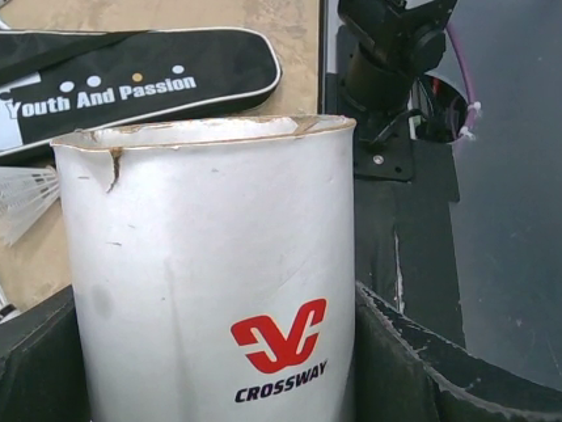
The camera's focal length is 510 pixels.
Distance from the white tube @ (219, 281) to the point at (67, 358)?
~0.048 m.
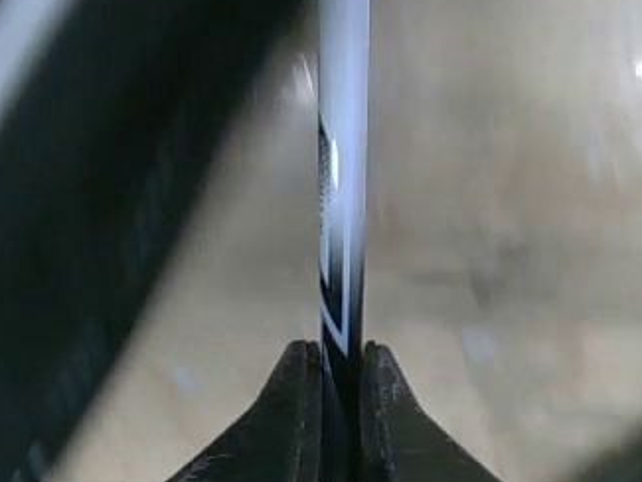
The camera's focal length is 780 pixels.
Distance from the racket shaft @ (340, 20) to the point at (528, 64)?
~0.058 m.
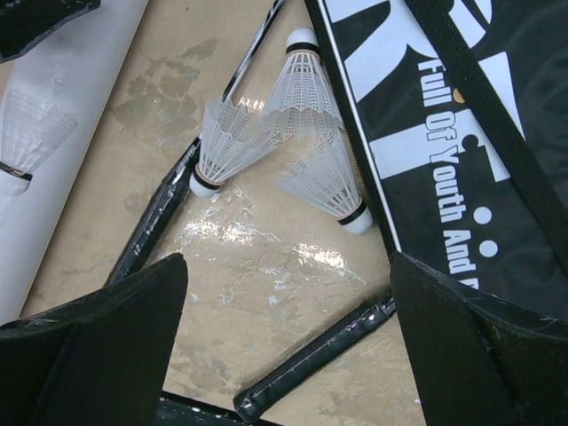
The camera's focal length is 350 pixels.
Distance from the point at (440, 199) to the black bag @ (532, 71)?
~0.101 m.
